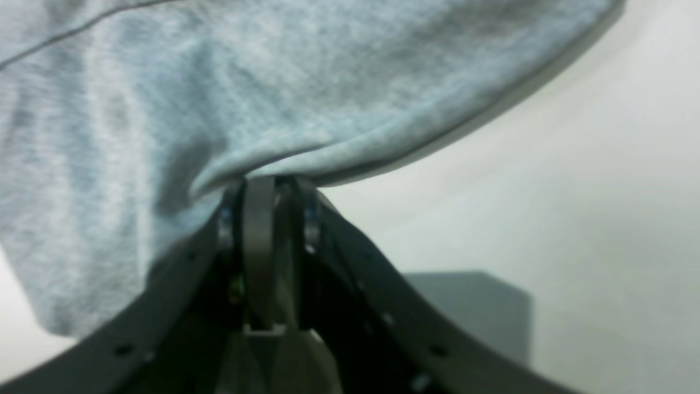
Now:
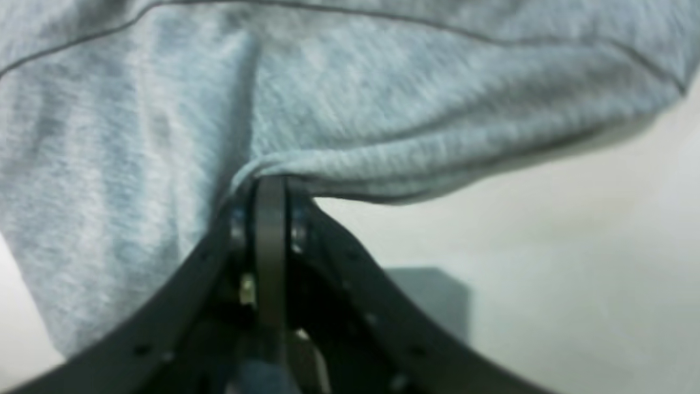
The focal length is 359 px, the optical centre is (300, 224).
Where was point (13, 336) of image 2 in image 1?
[13, 319]
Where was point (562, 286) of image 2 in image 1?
[480, 191]
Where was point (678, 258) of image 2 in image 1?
[583, 146]
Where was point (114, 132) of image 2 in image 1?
[76, 116]
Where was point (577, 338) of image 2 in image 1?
[503, 240]
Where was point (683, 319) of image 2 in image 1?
[601, 205]
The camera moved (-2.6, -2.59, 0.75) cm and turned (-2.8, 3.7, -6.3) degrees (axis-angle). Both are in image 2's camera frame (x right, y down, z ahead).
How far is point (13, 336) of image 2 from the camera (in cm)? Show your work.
In image 1: (13, 319)
Lens distortion: small
Without the rotation = (13, 319) rotated by (2.8, -3.7, 6.3) degrees = (-32, 271)
Parallax in y = 271 - 336 = -65 px
Pixels from centre = 271 - 224 = 47 px
Depth = (focal length · move down - pixels from centre · move ahead) / parallax = (359 · (-2.59) - 47 · 0.75) / (-65) = (-929.81 - 35.25) / (-65) = -965.06 / (-65) = 14.8 cm
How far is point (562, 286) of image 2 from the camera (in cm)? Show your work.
In image 1: (480, 191)
Lens distortion: small
Without the rotation = (480, 191) rotated by (2.8, -3.7, 6.3) degrees = (456, 193)
Parallax in x = 456 - 562 = -106 px
Pixels from centre = 456 - 300 = 156 px
Depth = (focal length · move right - pixels from centre · move ahead) / parallax = (359 · (-2.6) - 156 · 0.75) / (-106) = (-933.4 - 117) / (-106) = -1050.4 / (-106) = 9.9 cm
